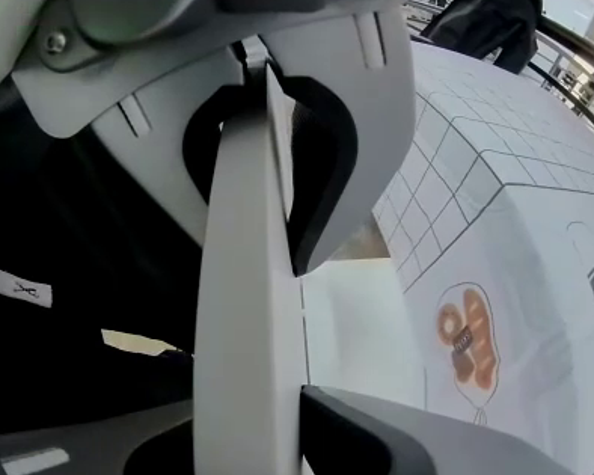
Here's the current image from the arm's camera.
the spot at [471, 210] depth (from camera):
9.6 inches.
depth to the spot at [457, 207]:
10.5 inches.
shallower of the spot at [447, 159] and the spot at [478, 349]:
The spot at [478, 349].
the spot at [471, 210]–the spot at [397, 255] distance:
8.3 inches.
